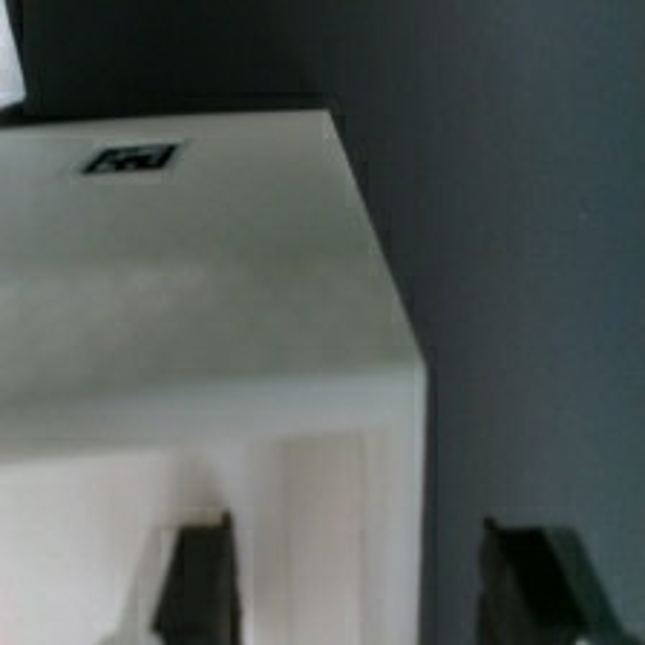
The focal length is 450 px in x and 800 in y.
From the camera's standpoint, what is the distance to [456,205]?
0.176 m

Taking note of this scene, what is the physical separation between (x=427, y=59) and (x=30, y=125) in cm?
13.7

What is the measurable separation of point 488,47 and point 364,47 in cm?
4.5

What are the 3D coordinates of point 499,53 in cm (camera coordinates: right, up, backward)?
(6.3, 5.4, -16.6)

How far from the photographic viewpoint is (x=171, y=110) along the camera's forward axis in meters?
0.160

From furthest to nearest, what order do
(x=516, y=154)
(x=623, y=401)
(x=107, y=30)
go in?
(x=623, y=401), (x=516, y=154), (x=107, y=30)

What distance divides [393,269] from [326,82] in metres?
0.048

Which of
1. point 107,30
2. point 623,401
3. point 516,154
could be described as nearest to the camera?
point 107,30

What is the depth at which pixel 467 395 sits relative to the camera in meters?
0.193

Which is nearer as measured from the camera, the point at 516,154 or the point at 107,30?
the point at 107,30

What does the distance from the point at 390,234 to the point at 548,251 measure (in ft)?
0.213

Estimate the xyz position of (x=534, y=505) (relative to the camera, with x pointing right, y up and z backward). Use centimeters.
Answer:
(9.5, -4.8, -20.9)

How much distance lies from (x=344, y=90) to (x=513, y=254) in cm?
7.8

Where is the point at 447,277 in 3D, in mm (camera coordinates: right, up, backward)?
(48, 9, -181)

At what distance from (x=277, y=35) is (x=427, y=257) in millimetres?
73

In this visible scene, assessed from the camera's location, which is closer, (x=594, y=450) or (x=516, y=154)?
(x=516, y=154)

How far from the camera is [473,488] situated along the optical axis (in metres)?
0.204

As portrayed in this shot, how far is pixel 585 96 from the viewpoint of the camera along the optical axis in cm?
17.2

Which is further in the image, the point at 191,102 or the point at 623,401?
the point at 623,401

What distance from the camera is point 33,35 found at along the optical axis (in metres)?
0.150

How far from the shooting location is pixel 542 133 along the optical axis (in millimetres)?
173

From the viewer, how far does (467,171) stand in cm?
17.3

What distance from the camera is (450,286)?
18.2 cm
